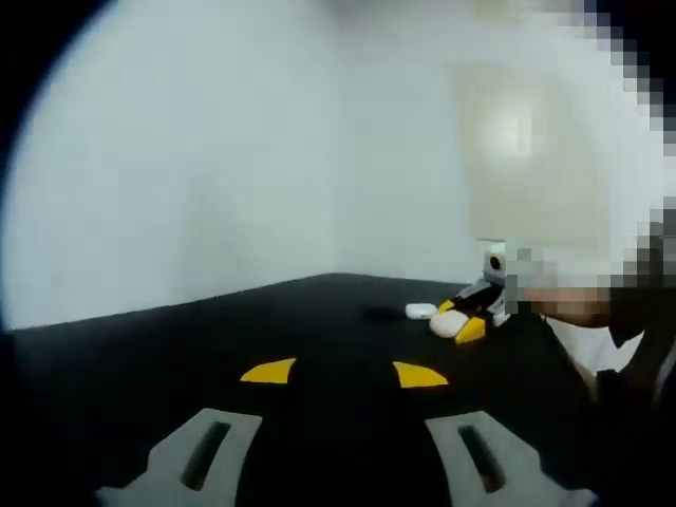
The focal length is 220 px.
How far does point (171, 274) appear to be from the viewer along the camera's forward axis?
36.5 centimetres

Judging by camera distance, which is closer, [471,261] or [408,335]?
[408,335]

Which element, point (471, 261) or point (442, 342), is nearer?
point (442, 342)

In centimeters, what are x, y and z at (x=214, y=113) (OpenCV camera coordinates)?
(-31.0, -34.7, 37.8)

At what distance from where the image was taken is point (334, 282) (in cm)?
68.0

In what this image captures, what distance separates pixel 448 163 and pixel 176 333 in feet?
2.728

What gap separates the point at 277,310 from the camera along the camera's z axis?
39.8 cm

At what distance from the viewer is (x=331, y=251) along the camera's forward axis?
83.2 cm

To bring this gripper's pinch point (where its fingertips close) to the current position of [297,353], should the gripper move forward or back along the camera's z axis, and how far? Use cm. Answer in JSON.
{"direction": "forward", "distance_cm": 11.7}

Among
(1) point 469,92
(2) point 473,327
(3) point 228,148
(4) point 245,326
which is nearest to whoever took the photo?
(2) point 473,327

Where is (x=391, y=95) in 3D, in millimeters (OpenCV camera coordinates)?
(176, -634, 680)

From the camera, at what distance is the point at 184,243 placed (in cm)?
38.6

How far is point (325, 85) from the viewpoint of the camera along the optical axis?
670mm

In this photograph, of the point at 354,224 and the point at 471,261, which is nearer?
the point at 471,261

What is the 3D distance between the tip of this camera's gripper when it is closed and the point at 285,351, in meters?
0.151

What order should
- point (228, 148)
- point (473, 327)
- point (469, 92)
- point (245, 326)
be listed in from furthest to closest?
point (469, 92) → point (228, 148) → point (245, 326) → point (473, 327)

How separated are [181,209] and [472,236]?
80.7cm

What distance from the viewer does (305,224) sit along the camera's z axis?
70.0 centimetres

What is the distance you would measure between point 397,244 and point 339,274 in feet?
0.798

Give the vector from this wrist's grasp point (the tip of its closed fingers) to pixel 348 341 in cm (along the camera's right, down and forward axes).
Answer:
(0.6, 5.7, 15.6)

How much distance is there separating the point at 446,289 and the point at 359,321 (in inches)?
12.99

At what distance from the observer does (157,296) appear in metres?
0.338

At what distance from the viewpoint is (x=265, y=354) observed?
23.2 centimetres

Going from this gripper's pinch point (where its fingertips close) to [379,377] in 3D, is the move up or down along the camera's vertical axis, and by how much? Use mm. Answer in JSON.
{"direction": "down", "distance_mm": 64}

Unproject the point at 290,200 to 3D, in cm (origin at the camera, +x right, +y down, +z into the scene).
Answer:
(-16.2, -17.8, 63.5)

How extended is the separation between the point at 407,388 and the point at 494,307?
27.5 centimetres

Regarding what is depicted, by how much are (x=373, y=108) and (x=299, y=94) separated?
0.296 metres
